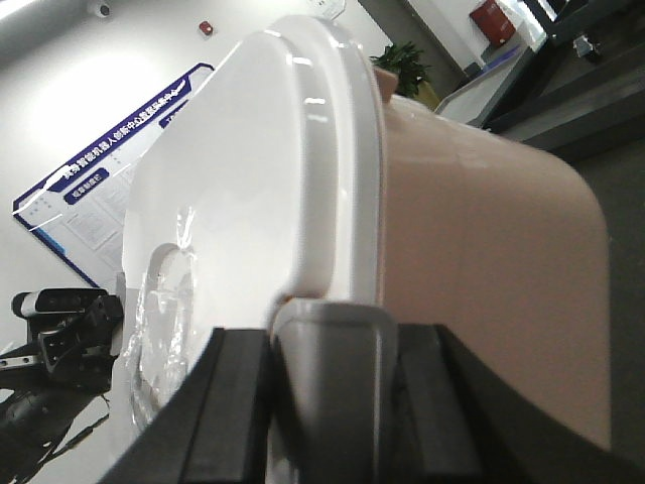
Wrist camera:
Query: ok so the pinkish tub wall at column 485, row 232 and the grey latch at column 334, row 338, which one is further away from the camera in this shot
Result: the pinkish tub wall
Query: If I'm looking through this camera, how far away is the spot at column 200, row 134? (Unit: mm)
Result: 209 mm
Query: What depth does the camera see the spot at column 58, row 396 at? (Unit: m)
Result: 0.448 m
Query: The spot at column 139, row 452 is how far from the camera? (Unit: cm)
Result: 7.3 cm
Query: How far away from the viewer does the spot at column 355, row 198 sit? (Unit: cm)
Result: 12.1 cm
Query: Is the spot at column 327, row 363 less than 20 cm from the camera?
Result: yes
